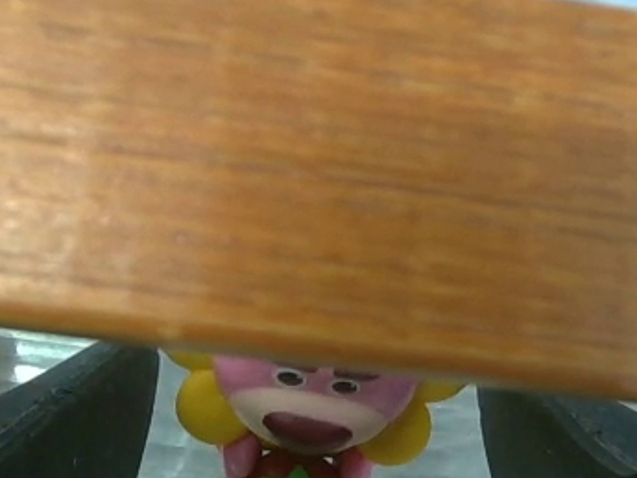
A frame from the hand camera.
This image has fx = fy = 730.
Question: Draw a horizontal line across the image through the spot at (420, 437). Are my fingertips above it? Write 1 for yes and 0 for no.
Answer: 1

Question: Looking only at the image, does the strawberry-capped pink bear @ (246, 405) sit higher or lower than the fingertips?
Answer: lower

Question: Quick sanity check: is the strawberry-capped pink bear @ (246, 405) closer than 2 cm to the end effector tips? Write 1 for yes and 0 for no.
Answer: 0

